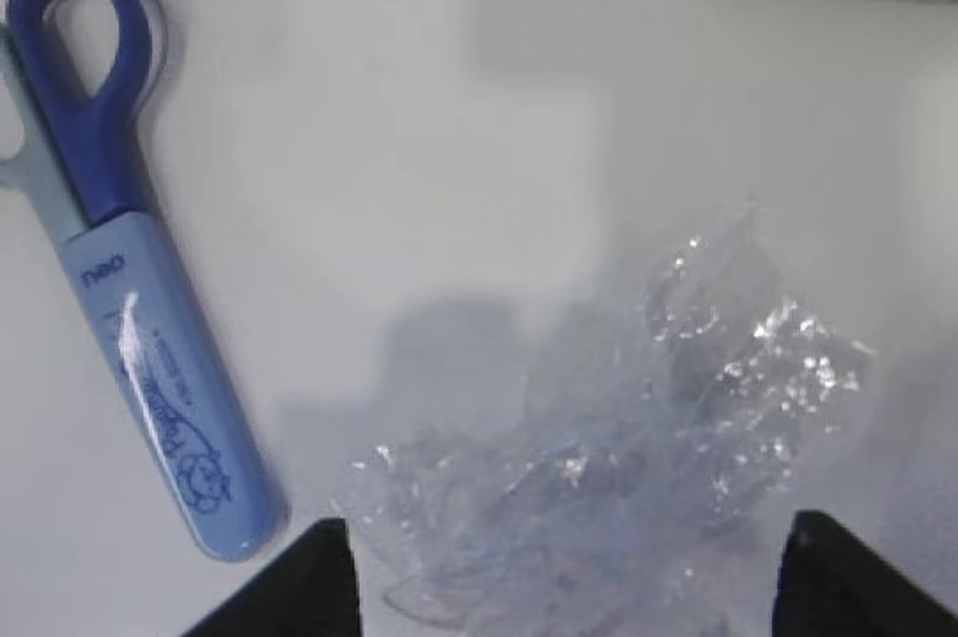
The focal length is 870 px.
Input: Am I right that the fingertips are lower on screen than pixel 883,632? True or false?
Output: False
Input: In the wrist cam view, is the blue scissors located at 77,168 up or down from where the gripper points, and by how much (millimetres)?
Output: 36mm up
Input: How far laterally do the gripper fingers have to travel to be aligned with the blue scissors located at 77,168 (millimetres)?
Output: 92mm to the left
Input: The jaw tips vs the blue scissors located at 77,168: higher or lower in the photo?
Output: Lower
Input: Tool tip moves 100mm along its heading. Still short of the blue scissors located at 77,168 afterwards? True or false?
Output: False
